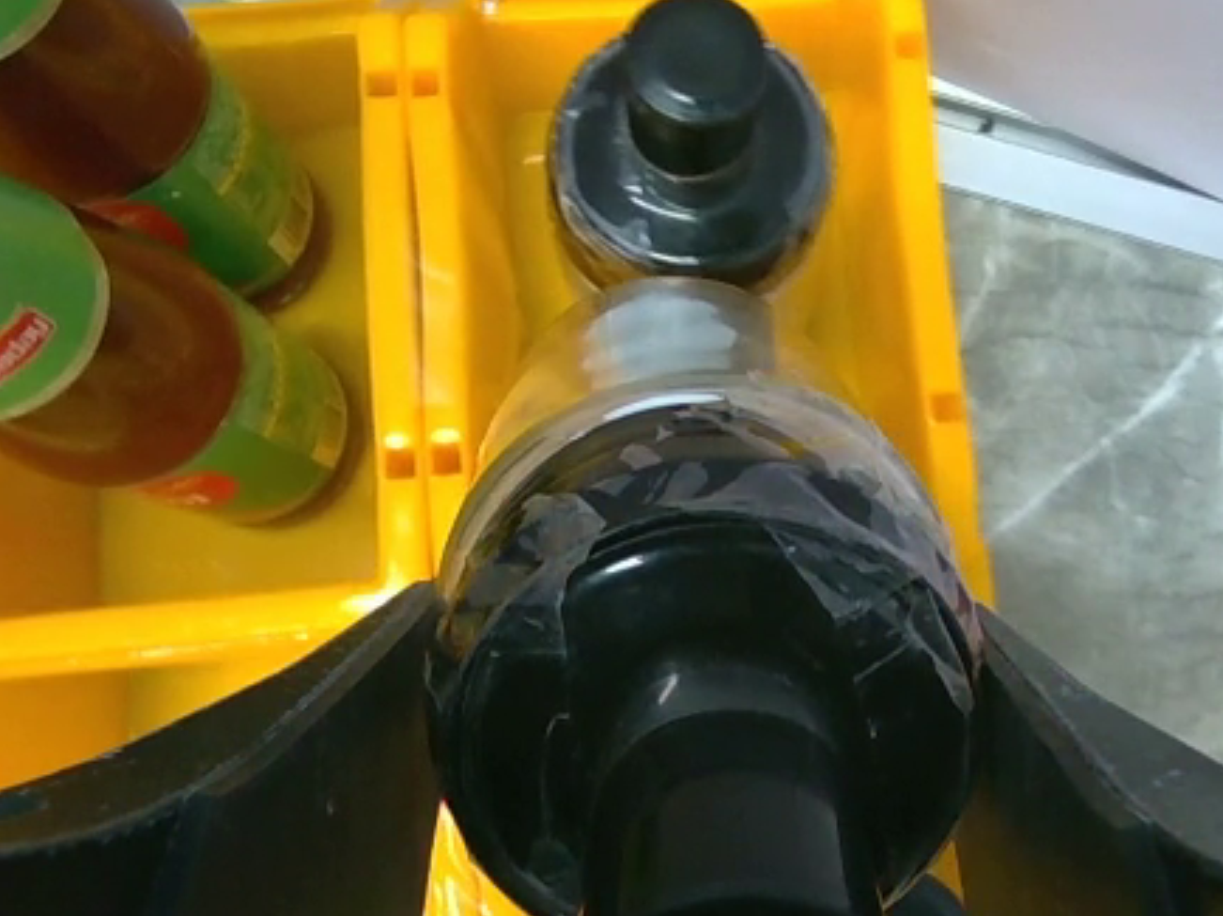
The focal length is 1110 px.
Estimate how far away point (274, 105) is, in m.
0.31
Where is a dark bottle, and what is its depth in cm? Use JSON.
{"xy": [691, 142], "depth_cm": 19.3}
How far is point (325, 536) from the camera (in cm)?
31.2
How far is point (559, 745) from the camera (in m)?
0.11
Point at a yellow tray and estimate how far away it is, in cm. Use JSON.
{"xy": [497, 52], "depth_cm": 29.7}
